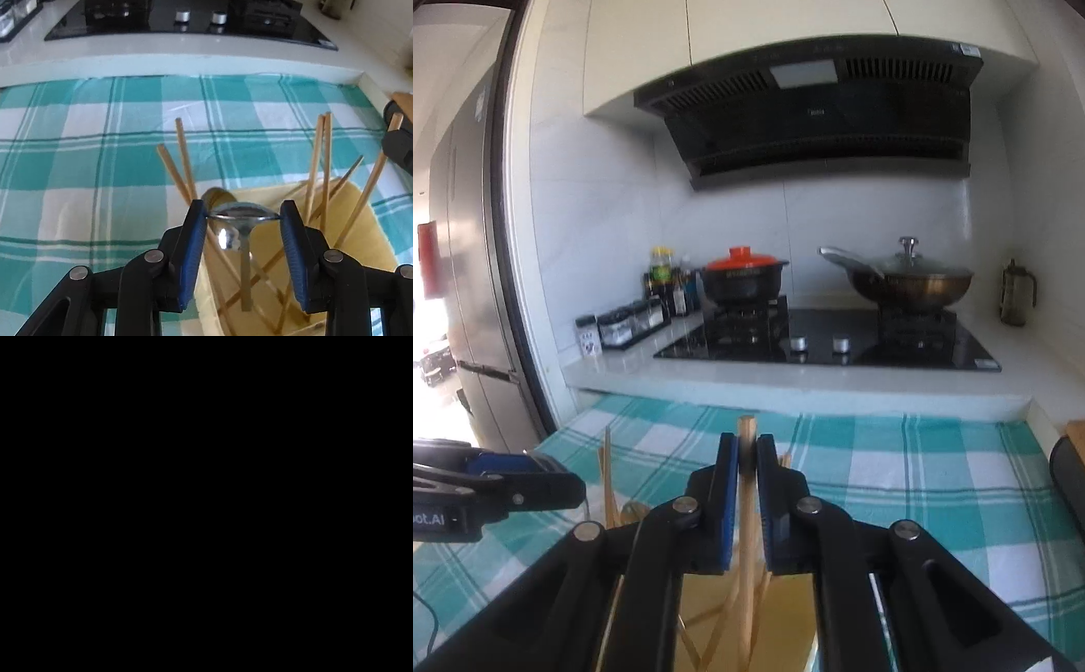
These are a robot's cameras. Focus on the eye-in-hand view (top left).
From the viewpoint, the yellow container at pixel 373,233 is farther than the surface at 78,273 by approximately 12.0 centimeters.
Of the surface at 188,274 and the tablecloth at pixel 77,157, the camera is farther from the tablecloth at pixel 77,157.
Going straight from the tablecloth at pixel 77,157 to the yellow container at pixel 373,233 covers 38.2 centimeters.
Measured from the camera, the surface at 240,27 is 55.7 centimeters away.
The vector from the surface at 363,84 to the surface at 196,62 has a length of 42.7 centimeters.
The segment joining the surface at 240,27 and the surface at 126,198 has a length of 48.3 centimeters.
When the surface at 363,84 and the surface at 126,198 are compared by distance to the camera, the closer is the surface at 126,198.
In this image, the depth of the surface at 194,332 is roughly 23.3 centimeters.
